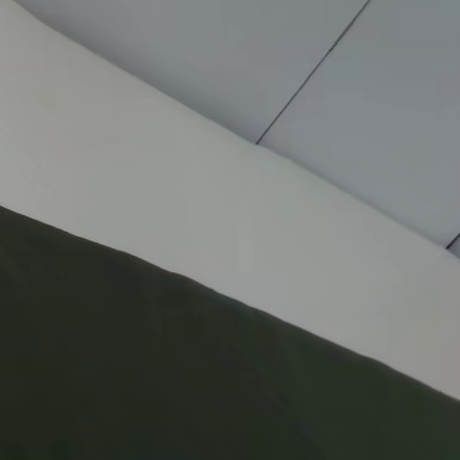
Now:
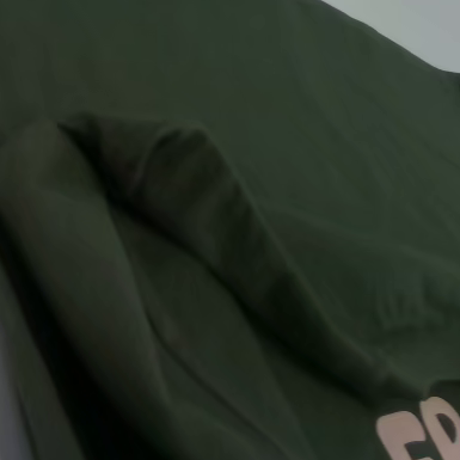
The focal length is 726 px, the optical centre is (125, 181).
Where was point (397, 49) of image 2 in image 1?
[413, 384]
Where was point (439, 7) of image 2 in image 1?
[455, 328]
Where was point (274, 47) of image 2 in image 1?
[273, 399]
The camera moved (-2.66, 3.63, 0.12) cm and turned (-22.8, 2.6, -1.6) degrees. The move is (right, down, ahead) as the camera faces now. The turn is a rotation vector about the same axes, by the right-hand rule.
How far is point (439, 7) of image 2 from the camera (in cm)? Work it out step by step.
Same point in image 1: (455, 328)
Lens distortion: too large to triangulate
Depth by eye ≈ 80.9 cm
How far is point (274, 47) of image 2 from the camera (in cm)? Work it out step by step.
Same point in image 1: (273, 399)
Lens distortion: small
Corrected for the turn = (273, 399) rotated by (22.8, -2.6, 1.6) degrees = (232, 106)
Shift in y = 106 - 47 = 59 px
Pixels from centre = 106 - 181 = -75 px
Depth = (focal length × move down - pixels from centre × move ahead) / shift = (726 × 3.63 - (-75) × 0.12) / 59 = (2635.38 - (-9)) / 59 = 2644.38 / 59 = 44.8 cm
